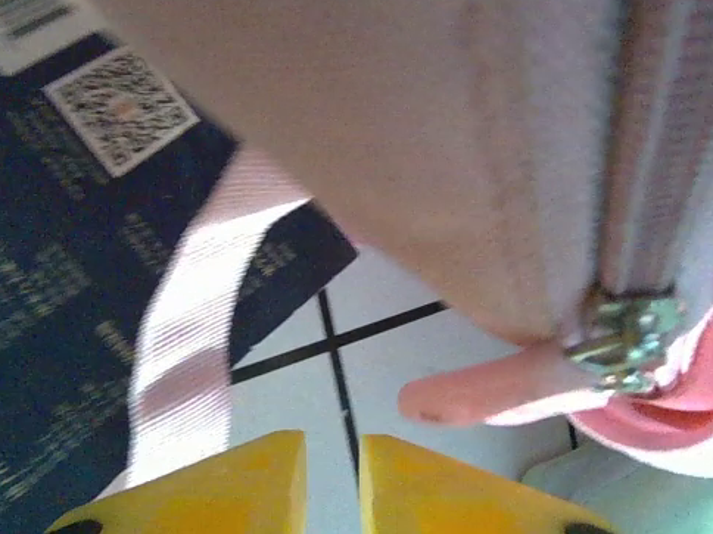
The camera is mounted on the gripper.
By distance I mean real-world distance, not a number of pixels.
Pixel <710, 495> lies at a distance from pixel <346, 406> of about 13 centimetres.
As for pixel <407, 468> and pixel <710, 495>, the farther away is pixel <710, 495>.
From pixel <71, 458> to pixel <49, 499> it is 1 centimetre.
The depth of pixel <109, 397> is 13 centimetres.
When pixel <49, 499> and pixel <346, 406> are compared by camera distance, the farther is pixel <346, 406>.
In this image, the depth of pixel <71, 458> is roughly 12 centimetres.
